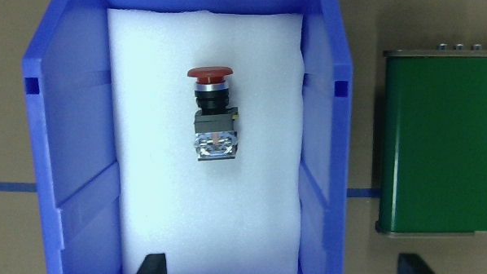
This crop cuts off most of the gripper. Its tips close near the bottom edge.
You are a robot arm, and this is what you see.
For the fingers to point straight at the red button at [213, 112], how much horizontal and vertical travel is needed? 4.9 cm to the left and 5.1 cm up
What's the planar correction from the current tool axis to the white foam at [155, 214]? 10.9 cm to the left and 4.9 cm down
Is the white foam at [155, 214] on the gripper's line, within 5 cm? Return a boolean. False
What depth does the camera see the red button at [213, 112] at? 31.4 cm
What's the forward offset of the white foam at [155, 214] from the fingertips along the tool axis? 19.3 cm
